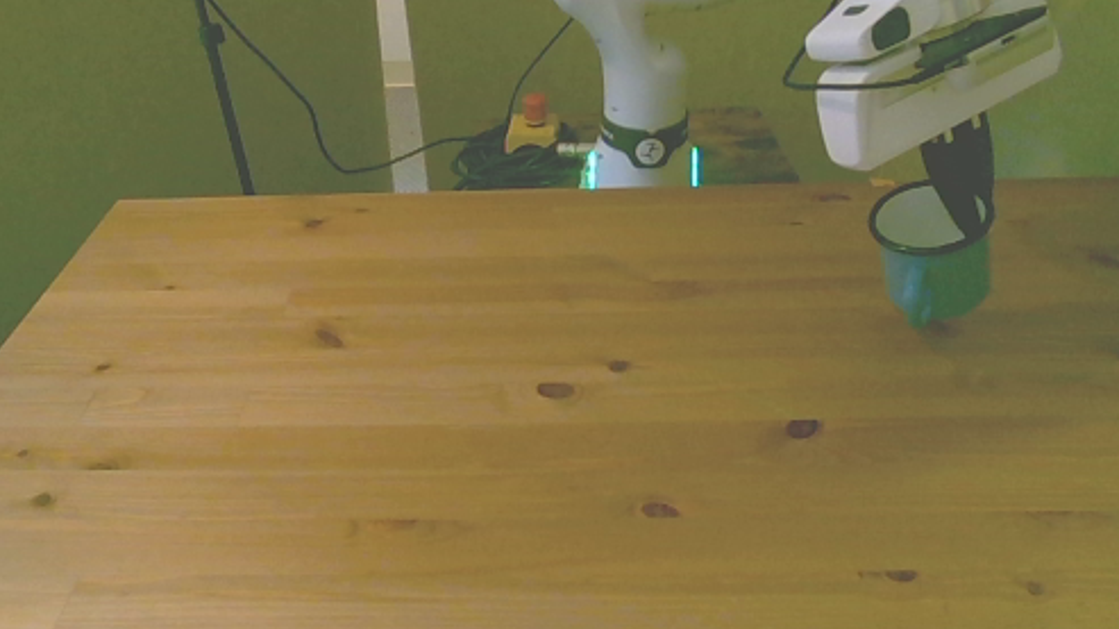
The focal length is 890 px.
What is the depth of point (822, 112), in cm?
65.3
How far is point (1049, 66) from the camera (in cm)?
67.4
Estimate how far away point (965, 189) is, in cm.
68.1
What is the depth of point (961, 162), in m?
0.675
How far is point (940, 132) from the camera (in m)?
0.664
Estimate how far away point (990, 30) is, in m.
0.654
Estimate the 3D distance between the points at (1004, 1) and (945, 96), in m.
0.082
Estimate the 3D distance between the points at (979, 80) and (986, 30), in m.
0.036
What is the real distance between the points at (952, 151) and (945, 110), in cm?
3.6
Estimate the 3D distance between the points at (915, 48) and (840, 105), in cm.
6.2
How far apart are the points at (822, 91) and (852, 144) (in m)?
0.045
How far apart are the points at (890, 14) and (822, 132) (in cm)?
9.6
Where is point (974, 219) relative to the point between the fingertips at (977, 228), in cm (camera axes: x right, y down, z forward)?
-1.0, -0.7, -1.6
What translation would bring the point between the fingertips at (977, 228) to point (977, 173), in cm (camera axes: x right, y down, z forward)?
-1.3, -4.1, -2.4
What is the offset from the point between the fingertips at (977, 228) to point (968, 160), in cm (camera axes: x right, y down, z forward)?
-2.2, -5.1, -2.9
